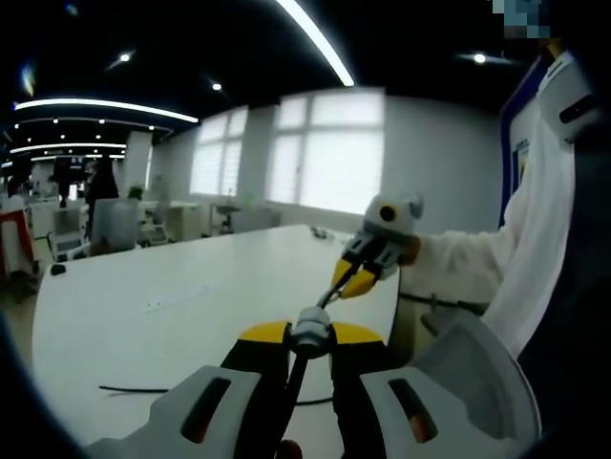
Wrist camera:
Between the gland at column 311, row 330 and the point at column 155, row 192, the distance is 6434 millimetres.
The gland at column 311, row 330 sits 95 millimetres from the camera.
Relative to the camera, the point at column 472, row 295 sits at a depth of 258 millimetres.
Relative to the camera, the point at column 221, row 360 sits at a depth of 337 millimetres.
As the crow flies, the point at column 212, row 313 to the point at column 219, row 248 is 658 millimetres.
Measured point to point, the point at column 373, row 207 and the point at column 472, row 295 are 247 millimetres apart.
In camera coordinates, the point at column 219, row 248 has a depth of 1092 millimetres.
